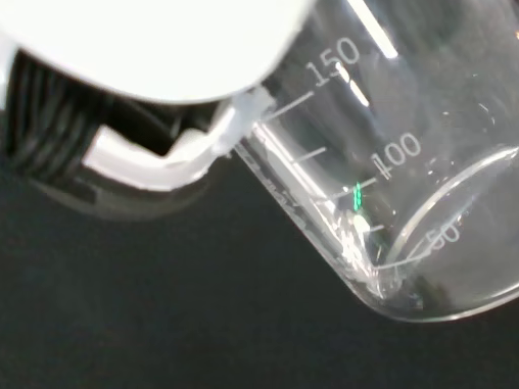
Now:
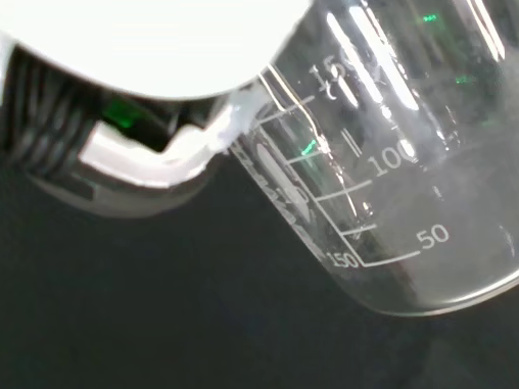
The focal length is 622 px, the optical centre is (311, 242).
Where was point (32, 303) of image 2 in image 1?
[112, 352]
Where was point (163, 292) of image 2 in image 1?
[243, 332]
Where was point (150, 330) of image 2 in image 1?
[233, 373]
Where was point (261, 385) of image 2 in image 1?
out of view
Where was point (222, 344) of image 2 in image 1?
[311, 385]
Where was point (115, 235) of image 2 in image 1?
[189, 276]
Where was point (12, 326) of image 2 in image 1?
[94, 376]
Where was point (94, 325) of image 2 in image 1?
[175, 371]
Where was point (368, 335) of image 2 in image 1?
[477, 367]
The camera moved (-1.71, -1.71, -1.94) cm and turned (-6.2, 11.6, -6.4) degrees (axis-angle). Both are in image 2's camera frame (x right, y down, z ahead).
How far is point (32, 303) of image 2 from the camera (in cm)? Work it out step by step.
Match in image 1: (112, 352)
Lens distortion: small
Corrected for the turn = (112, 352) rotated by (6.2, -11.6, 6.4) degrees = (-44, 259)
Parallax in x = -44 - 32 = -76 px
Pixels from centre = -44 - 311 = -355 px
Depth = (focal length × move right - pixels from centre × move ahead) / parallax = (622 × (-1.71) - (-355) × (-1.94)) / (-76) = (-1063.62 - 688.7) / (-76) = -1752.32 / (-76) = 23.1 cm
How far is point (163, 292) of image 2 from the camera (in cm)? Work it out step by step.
Match in image 1: (243, 332)
Lens distortion: small
Corrected for the turn = (243, 332) rotated by (6.2, -11.6, 6.4) degrees = (106, 251)
Parallax in x = 106 - 163 = -57 px
Pixels from centre = 106 - 311 = -205 px
Depth = (focal length × move right - pixels from centre × move ahead) / parallax = (622 × (-1.71) - (-205) × (-1.94)) / (-57) = (-1063.62 - 397.7) / (-57) = -1461.32 / (-57) = 25.6 cm
